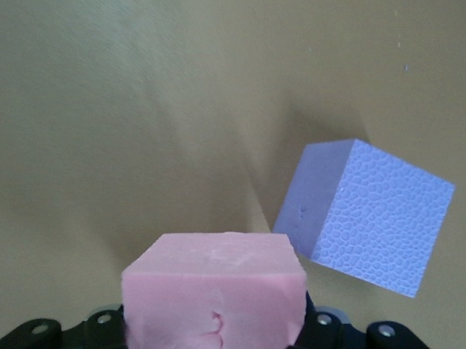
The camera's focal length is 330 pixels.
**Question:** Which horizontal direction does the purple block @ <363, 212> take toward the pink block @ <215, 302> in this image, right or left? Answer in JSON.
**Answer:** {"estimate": "left"}

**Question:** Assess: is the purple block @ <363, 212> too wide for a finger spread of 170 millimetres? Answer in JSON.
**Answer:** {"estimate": false}

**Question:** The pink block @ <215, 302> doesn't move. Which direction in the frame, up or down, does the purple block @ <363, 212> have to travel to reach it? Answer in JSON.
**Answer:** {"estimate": "down"}

